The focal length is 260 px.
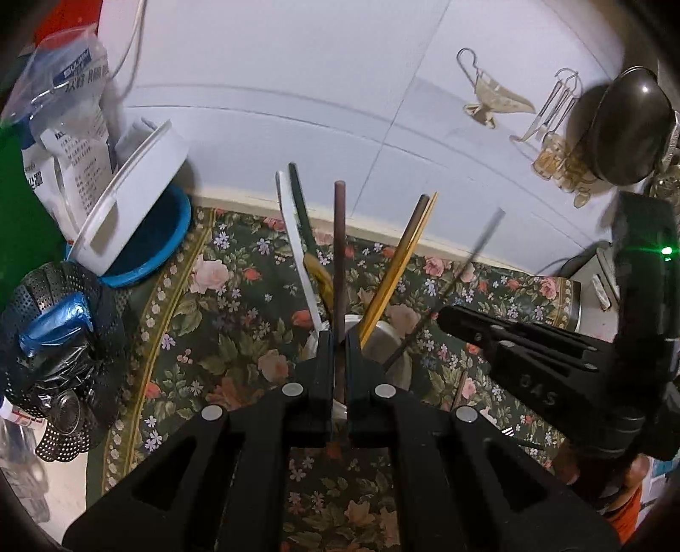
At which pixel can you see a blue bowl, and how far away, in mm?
[166, 251], 240 mm

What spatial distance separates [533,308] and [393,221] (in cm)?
33.4

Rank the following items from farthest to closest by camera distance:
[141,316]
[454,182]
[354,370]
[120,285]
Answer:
[454,182] > [141,316] > [120,285] > [354,370]

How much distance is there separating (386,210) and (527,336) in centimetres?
27.1

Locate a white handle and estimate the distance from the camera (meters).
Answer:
(293,246), 0.162 meters

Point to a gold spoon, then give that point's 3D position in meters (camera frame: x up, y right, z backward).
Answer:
[321,276], at (-0.002, -0.012, -0.169)

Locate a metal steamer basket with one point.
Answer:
(55,353)

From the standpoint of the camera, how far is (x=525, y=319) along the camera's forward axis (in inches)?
16.31

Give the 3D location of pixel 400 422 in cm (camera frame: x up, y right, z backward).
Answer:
(-4.2, 1.7, -6.3)

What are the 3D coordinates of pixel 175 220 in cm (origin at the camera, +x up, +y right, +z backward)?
(6.5, -20.3, -27.0)

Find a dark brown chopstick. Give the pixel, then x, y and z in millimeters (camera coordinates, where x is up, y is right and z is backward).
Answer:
(340, 255), at (10, 0, -138)

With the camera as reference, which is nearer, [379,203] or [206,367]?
[206,367]

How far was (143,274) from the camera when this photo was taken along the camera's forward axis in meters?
0.218

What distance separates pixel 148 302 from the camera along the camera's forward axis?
24.6 centimetres

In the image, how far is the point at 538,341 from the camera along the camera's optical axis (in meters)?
0.133

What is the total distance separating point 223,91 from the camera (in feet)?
0.729

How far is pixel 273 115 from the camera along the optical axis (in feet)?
0.835

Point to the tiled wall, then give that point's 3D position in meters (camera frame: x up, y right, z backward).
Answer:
(319, 106), at (0.186, -0.024, -0.248)

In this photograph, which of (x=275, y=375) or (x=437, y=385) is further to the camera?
(x=437, y=385)

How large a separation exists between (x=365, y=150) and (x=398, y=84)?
0.095m

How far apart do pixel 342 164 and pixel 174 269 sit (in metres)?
0.251

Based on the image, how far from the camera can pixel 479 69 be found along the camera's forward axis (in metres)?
0.192

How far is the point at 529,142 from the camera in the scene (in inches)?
10.00
